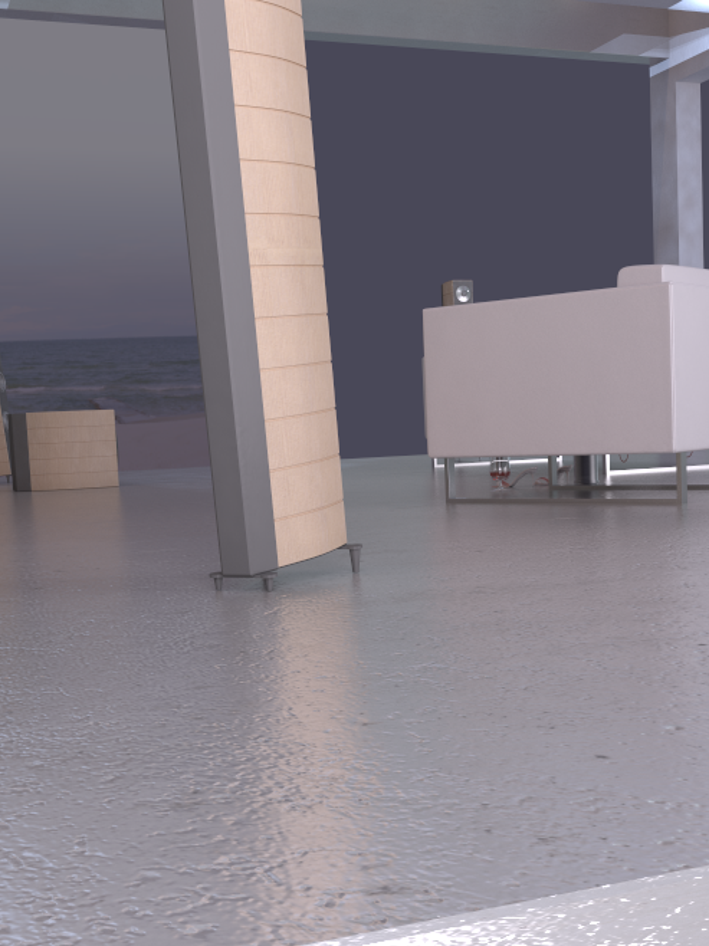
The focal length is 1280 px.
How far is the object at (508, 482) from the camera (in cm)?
567.6
